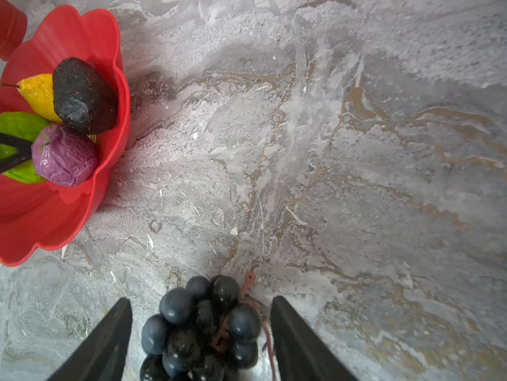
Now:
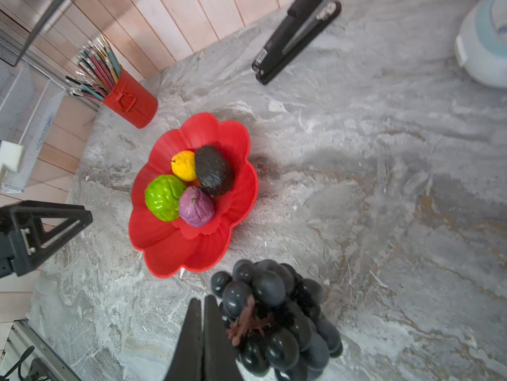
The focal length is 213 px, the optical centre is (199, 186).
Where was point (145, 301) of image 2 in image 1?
[23, 297]
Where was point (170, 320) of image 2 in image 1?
[52, 316]
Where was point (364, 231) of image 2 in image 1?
[279, 152]
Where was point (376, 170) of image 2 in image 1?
[294, 63]
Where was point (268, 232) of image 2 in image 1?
[163, 176]
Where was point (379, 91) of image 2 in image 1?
out of view
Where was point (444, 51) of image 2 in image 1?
out of view
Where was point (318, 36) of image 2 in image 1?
out of view
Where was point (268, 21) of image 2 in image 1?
out of view
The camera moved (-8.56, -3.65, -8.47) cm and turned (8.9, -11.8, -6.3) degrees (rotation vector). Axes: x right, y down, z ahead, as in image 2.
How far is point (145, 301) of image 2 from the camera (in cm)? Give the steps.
In image 1: (23, 297)
Lens distortion: small, but non-square pixels can throw off triangulation
Depth by eye ≈ 37.1 cm
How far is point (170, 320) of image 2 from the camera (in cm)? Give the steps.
In image 1: (52, 316)
Lens distortion: small, but non-square pixels can throw off triangulation
Depth by eye ≈ 33.0 cm
